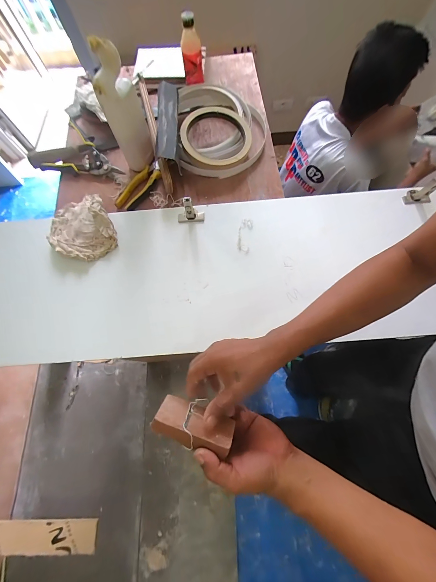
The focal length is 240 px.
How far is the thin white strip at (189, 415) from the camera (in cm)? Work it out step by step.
Opposite edges: (201, 398), (186, 449)
Physical span: about 7.2 cm
Span in pixels = sqrt((201 - 186)^2 + (449 - 398)^2) = 53 px
Distance from the camera = focal length * physical span / span in pixels = 240 * 7.2 / 53 = 32.6 cm
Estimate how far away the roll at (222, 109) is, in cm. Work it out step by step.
Opposite edges: (220, 85), (220, 179)
Physical span: about 25.8 cm
Span in pixels = 179 - 85 = 94 px
Distance from the camera = focal length * physical span / span in pixels = 240 * 25.8 / 94 = 65.9 cm
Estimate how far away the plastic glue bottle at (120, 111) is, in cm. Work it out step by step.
Opposite edges: (90, 36), (148, 165)
Physical span: about 32.9 cm
Span in pixels = sqrt((148 - 90)^2 + (165 - 36)^2) = 141 px
Distance from the camera = focal length * physical span / span in pixels = 240 * 32.9 / 141 = 56.0 cm
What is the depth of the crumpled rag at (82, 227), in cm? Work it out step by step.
Opposite edges: (51, 247), (110, 218)
Physical span: about 15.5 cm
Span in pixels = sqrt((110 - 51)^2 + (247 - 218)^2) = 66 px
Distance from the camera = focal length * physical span / span in pixels = 240 * 15.5 / 66 = 56.4 cm
